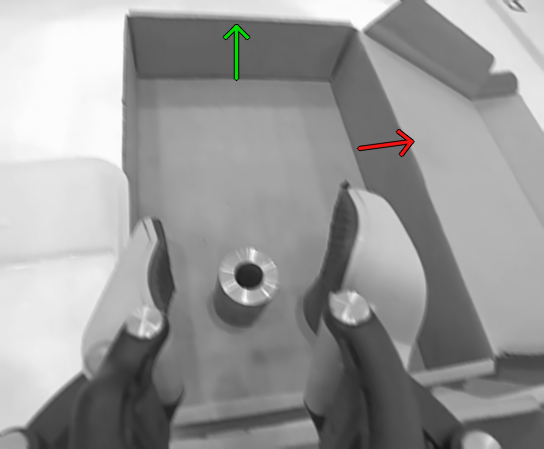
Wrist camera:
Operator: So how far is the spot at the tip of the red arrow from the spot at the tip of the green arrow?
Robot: 18.7 centimeters
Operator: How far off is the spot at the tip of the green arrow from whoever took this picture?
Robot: 35.4 centimeters
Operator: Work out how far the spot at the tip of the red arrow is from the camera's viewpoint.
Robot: 31.5 centimeters
